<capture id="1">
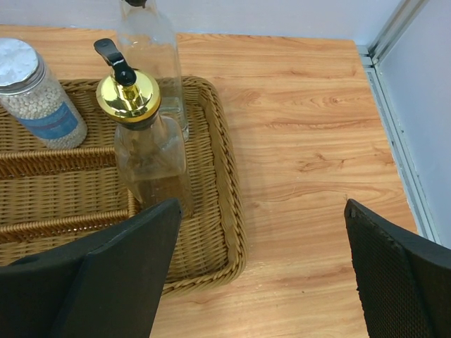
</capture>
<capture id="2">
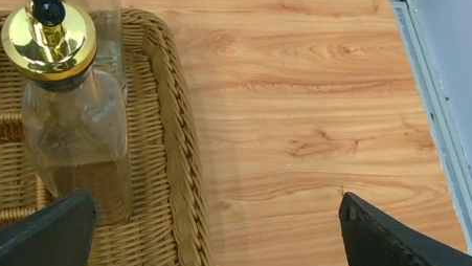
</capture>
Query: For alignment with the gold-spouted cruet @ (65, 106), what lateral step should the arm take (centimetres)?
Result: 6.8 cm left
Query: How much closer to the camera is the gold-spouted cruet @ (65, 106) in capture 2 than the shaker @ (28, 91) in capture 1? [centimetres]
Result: 9.5 cm
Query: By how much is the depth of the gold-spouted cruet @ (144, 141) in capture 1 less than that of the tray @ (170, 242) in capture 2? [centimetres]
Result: 19.9 cm
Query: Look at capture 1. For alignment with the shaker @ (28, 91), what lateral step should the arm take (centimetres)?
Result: 23.5 cm left
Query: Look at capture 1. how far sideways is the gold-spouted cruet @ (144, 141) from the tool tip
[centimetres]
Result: 8.2 cm left
